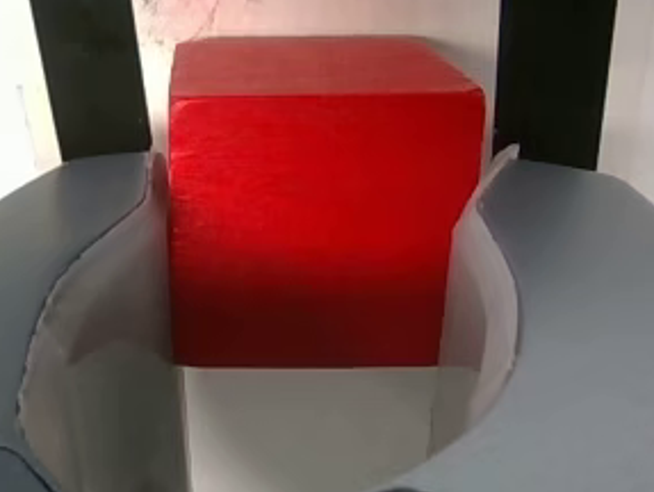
### Looking at this photo, what's the depth of the red cube near column 320, row 199?
Approx. 11.4 cm.

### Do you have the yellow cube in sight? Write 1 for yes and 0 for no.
0

### How far away does pixel column 308, row 94 sit from the point where this was shot?
Approx. 11.0 cm.

### From where this photo was taken, how far away is pixel column 368, row 128?
Approx. 11.2 cm.

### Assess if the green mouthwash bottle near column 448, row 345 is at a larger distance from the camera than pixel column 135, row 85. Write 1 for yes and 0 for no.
Not visible.

